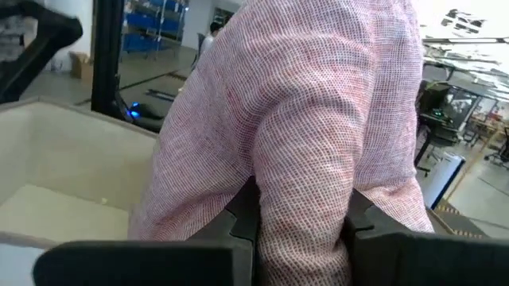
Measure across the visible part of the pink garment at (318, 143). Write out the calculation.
Actual span ≈ 12.2 cm
Opposite edges: (157, 143), (414, 143)
Span in the image = 414 − 157 = 257 px
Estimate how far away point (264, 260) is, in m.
0.072
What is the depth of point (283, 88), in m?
0.082
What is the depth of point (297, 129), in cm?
8.0
